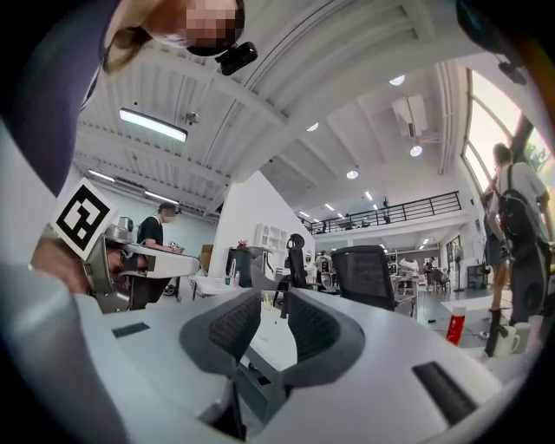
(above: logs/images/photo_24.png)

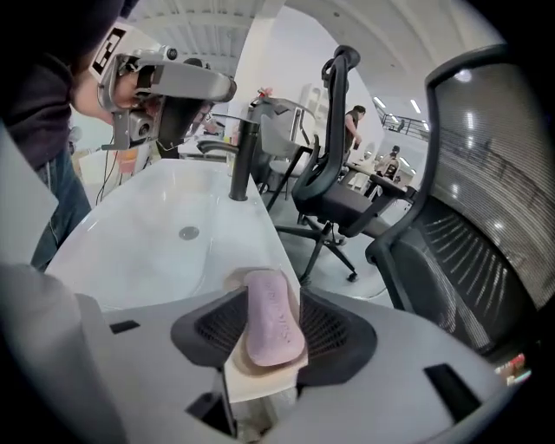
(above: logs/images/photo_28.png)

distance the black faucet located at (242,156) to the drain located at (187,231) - 26 cm
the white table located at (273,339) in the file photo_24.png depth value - 51 cm
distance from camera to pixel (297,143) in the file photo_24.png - 483 cm
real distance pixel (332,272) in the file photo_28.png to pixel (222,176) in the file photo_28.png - 87 cm
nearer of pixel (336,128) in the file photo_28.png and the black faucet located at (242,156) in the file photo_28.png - The black faucet located at (242,156) in the file photo_28.png
